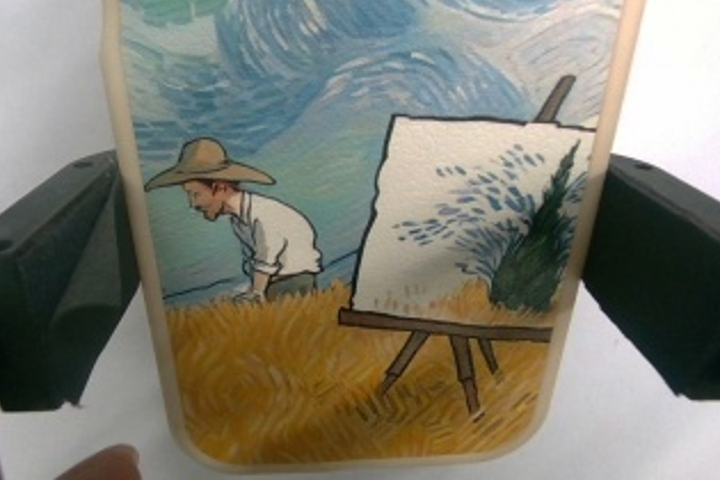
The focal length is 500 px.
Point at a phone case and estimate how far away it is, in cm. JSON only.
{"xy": [364, 76], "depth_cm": 6.9}
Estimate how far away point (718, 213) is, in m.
0.07
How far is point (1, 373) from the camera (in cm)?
6.1
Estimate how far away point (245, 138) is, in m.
0.07
